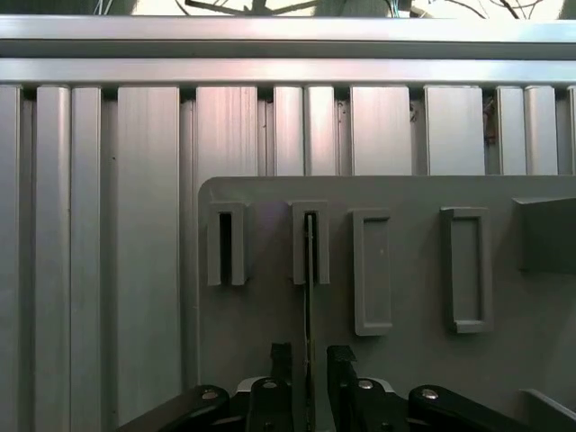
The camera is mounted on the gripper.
The grey fixture plate at pixel <405, 199> has a depth from the camera of 17 cm.
Point <543, 392> has a depth from the camera of 17 cm.
Point <135, 148> has a depth from the camera of 18 cm.
Point <229, 251> has a depth from the camera of 16 cm.
